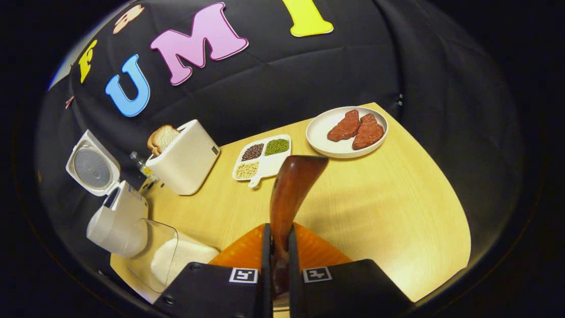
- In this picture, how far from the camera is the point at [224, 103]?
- 57.3 centimetres
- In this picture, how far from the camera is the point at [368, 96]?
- 58.9 centimetres
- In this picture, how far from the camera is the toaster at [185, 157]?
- 40.1 centimetres
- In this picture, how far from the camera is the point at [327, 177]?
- 30.2 centimetres
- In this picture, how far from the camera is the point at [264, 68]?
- 49.4 centimetres
